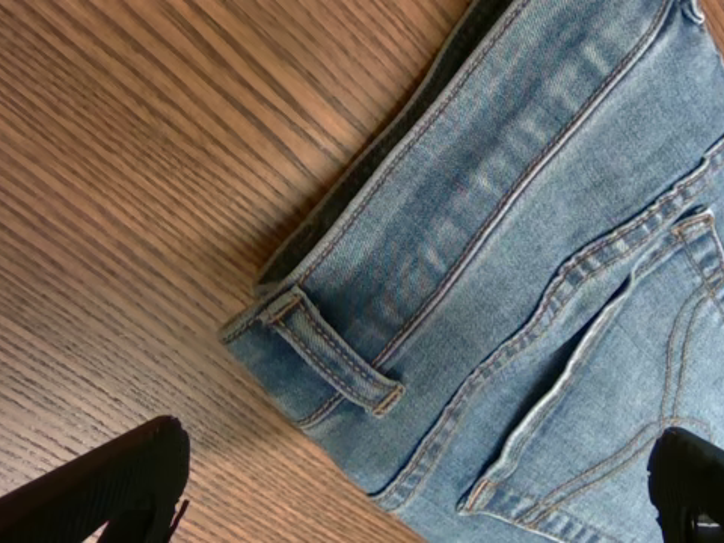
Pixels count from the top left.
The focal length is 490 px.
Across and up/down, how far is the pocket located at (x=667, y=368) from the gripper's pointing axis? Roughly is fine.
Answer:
Right 11 cm and down 7 cm
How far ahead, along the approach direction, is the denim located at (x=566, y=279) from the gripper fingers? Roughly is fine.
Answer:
10 cm
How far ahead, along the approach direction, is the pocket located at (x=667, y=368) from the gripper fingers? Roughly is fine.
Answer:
11 cm
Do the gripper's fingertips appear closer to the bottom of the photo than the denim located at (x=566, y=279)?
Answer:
Yes
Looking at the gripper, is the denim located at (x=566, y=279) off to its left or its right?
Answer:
Right
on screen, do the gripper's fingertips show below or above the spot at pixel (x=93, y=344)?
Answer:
Below
